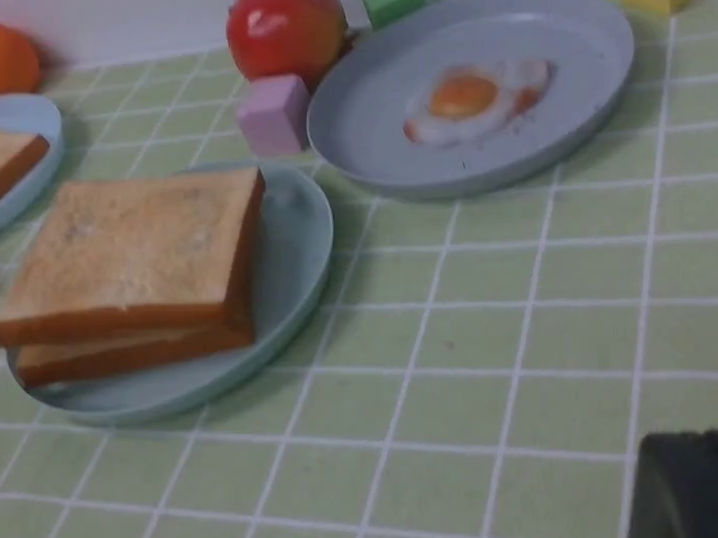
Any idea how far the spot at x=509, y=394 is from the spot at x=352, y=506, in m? 0.079 metres
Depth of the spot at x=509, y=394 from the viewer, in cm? 38.4 centimetres
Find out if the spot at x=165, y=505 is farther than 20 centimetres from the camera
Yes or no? yes
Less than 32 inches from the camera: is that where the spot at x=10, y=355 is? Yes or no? yes
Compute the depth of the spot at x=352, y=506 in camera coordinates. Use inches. 14.5 inches
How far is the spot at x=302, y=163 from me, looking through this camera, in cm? 55.7 centimetres
